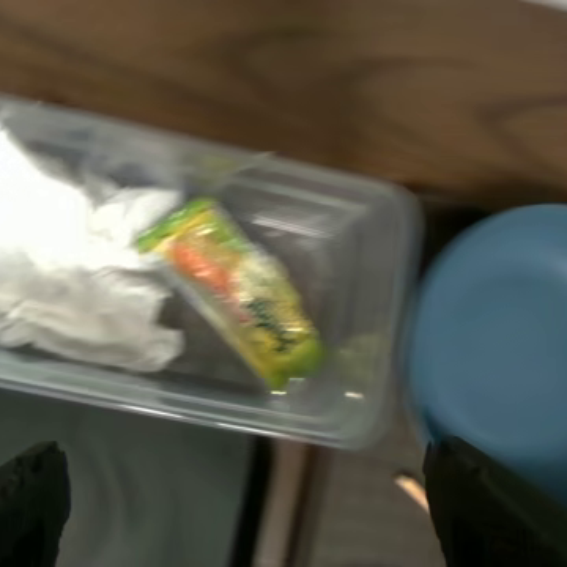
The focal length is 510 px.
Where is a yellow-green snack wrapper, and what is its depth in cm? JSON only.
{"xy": [233, 281], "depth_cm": 32.9}
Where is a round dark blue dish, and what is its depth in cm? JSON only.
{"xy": [563, 367], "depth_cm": 36.2}
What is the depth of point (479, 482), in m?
0.079
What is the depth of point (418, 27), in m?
0.383
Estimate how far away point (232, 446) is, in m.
0.338
